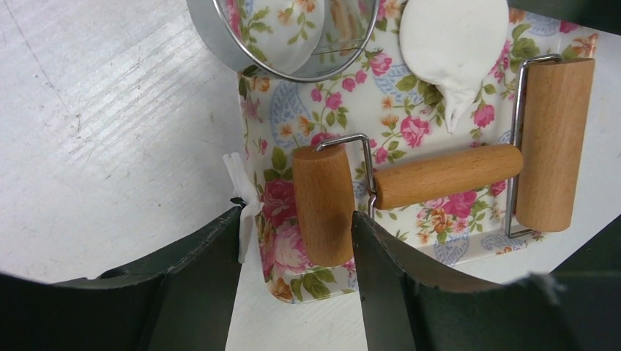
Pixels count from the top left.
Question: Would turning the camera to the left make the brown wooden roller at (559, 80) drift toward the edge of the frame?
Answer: yes

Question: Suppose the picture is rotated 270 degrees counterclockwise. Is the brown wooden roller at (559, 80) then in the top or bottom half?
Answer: bottom

